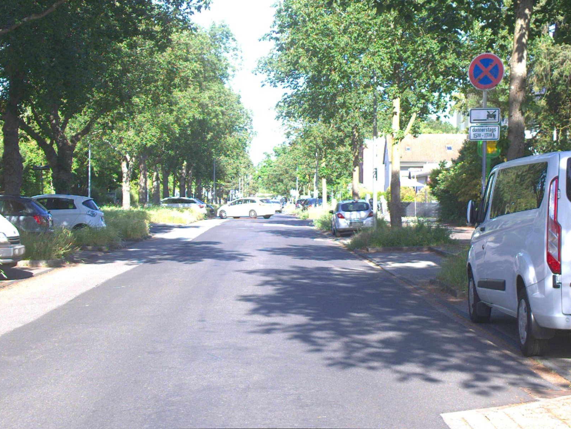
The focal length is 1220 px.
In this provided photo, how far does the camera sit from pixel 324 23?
3722 cm

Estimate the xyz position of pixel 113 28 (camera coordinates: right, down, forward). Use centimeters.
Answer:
(-406, -435, 2875)

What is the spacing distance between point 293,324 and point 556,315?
178 inches

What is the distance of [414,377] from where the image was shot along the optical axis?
1085 cm

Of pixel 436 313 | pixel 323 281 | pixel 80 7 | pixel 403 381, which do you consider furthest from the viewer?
pixel 80 7

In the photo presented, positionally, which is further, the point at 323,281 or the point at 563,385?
the point at 323,281

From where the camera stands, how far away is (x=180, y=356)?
11844 millimetres

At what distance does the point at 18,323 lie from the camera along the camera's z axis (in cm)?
1498

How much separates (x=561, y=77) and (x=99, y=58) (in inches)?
712

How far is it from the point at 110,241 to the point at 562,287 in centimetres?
2507

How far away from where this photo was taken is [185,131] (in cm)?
7286

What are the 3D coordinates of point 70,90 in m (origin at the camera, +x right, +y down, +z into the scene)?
(-6.03, -3.44, 34.14)

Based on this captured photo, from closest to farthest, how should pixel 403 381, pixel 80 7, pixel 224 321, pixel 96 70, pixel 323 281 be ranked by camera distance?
pixel 403 381, pixel 224 321, pixel 323 281, pixel 80 7, pixel 96 70

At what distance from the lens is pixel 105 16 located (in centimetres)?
2820

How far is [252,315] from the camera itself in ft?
52.0

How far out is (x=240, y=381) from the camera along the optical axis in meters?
10.2

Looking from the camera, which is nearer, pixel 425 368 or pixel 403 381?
pixel 403 381

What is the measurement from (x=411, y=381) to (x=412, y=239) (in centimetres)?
2575

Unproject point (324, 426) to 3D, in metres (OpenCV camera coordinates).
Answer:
(0.26, 1.41, 8.21)

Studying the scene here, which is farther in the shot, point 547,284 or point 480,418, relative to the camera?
point 547,284

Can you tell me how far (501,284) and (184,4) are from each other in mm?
15661

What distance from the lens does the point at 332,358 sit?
11.7 m

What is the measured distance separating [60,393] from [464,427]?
3126 millimetres
